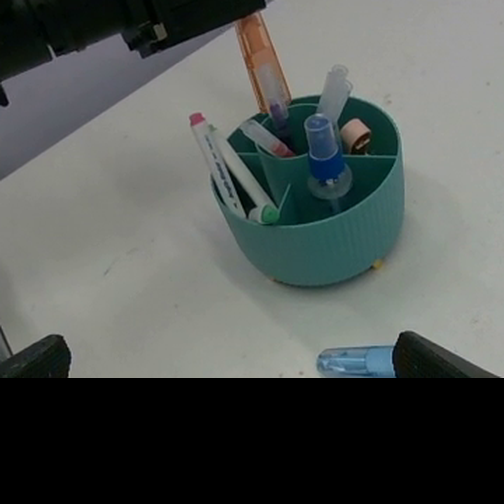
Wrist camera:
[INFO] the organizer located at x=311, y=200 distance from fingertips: 28.2 cm
